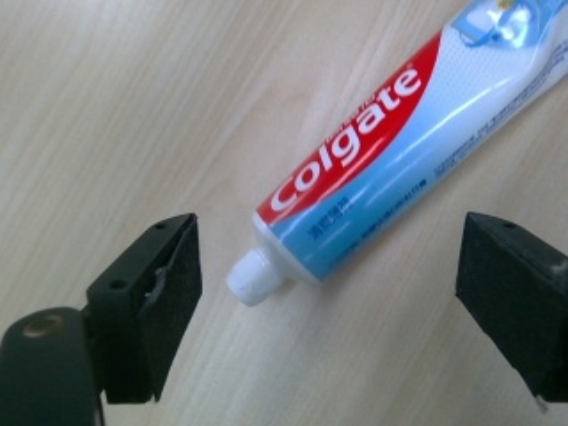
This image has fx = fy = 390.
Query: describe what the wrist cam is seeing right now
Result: A Colgate toothpaste tube in red, white and blue lies diagonally on a light wood-grain surface, with its white cap toward the gripper. Two black gripper fingers show at the lower left and right edges. The far end of the tube runs out of the frame.
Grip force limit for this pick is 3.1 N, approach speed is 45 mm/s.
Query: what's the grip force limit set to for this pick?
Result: The grip force limit is 3.1 N.
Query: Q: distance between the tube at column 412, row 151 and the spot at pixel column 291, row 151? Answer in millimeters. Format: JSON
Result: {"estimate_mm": 63}
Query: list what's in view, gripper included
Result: toothpaste tube, two black gripper fingers, wood-grain surface
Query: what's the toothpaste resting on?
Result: a light wood-grain surface
